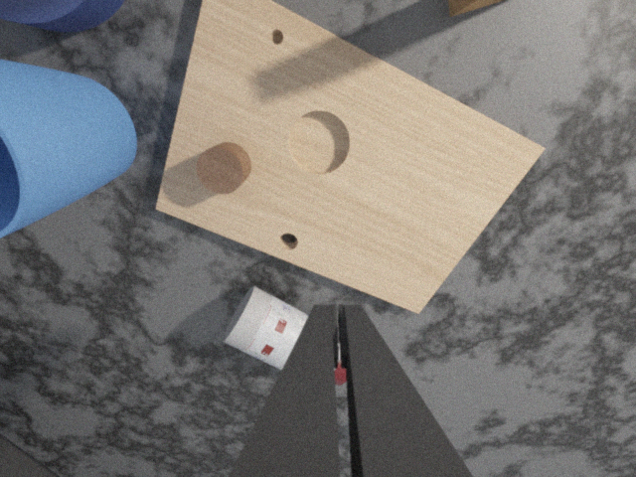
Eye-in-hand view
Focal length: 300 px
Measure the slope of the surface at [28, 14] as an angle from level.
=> 0°
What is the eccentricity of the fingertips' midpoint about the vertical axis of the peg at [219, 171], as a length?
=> 6.9 cm
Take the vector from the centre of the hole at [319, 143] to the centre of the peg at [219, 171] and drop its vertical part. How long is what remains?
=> 5.7 cm
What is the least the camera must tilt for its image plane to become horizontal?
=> 26°
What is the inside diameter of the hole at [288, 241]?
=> 1.3 cm
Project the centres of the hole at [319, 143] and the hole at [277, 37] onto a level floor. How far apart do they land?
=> 5.8 cm
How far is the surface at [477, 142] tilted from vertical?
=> 90°
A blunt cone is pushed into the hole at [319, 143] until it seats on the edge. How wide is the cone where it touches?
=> 3.7 cm
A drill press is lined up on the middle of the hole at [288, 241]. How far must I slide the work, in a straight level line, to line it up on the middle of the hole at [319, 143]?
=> 6.9 cm
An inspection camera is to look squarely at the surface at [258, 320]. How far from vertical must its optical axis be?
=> 46°
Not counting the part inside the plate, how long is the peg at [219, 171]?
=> 2.1 cm
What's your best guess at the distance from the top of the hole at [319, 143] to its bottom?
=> 0.7 cm
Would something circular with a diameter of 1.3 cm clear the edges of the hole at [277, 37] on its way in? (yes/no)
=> no
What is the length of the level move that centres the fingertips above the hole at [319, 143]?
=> 3.9 cm
